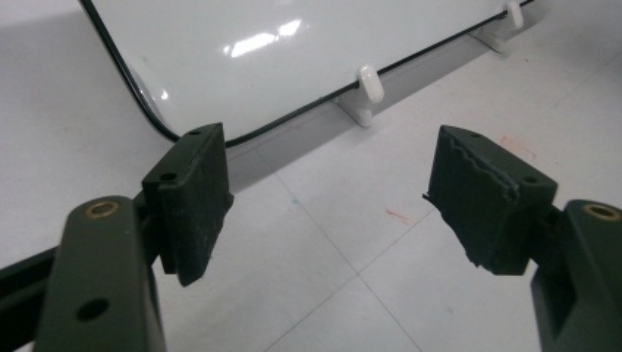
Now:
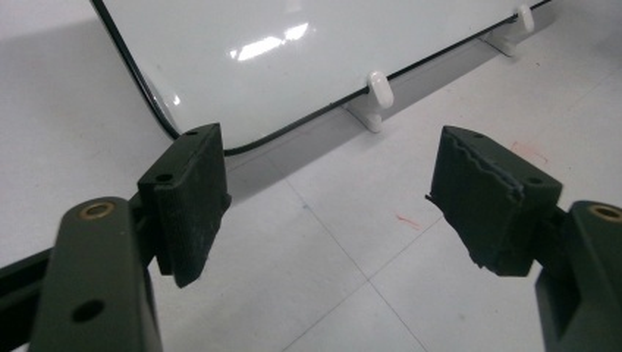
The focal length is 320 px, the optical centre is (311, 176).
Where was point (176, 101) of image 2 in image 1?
[164, 96]
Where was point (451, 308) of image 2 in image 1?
[439, 301]
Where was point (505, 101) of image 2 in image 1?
[494, 97]
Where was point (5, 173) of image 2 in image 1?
out of view
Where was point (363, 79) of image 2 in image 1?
[353, 74]
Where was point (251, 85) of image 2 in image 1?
[240, 79]
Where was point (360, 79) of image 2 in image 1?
[350, 74]
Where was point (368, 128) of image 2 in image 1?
[359, 123]
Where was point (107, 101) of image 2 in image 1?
[94, 95]
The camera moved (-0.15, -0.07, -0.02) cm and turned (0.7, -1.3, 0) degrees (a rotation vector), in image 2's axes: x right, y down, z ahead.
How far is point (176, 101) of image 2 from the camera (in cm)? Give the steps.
Match in image 1: (164, 96)
Lens distortion: small
Without the rotation = (164, 96) rotated by (-0.7, 1.3, 0) degrees = (173, 101)
Shift in x = 173 - 176 = -3 px, too small to triangulate
Estimated depth: about 13.9 cm
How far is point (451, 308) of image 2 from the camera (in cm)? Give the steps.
Match in image 1: (439, 301)
Lens distortion: small
Without the rotation = (439, 301) rotated by (-0.7, 1.3, 0) degrees = (448, 307)
Shift in x = 448 - 451 = -3 px, too small to triangulate
Estimated depth: about 15.4 cm
